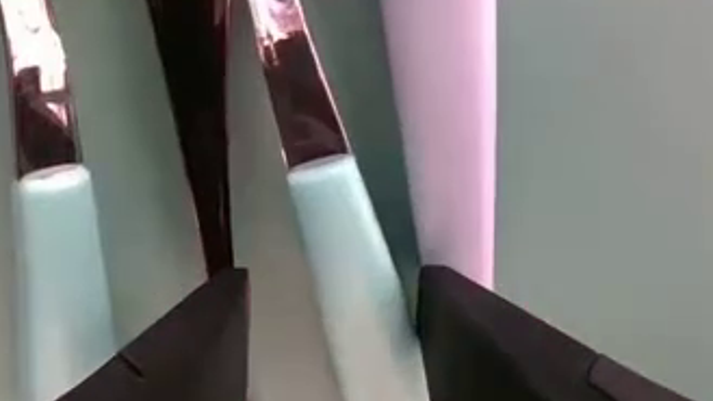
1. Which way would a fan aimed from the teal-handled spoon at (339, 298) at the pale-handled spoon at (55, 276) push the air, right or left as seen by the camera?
Left.
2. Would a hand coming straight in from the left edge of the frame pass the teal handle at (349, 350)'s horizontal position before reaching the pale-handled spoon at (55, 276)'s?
No.
